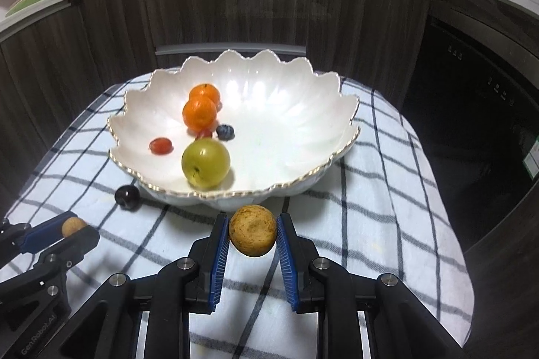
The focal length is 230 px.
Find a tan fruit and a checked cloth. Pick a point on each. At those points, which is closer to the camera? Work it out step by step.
Tan fruit: at (252, 226), depth ~ 10.7 cm
Checked cloth: at (376, 214), depth ~ 19.9 cm
Comparison: 10.7 < 19.9
Closer: tan fruit
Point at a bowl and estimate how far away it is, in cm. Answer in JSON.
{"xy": [289, 116], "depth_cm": 31.1}
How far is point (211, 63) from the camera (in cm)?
34.4
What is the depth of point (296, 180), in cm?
16.0
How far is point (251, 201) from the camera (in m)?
0.164
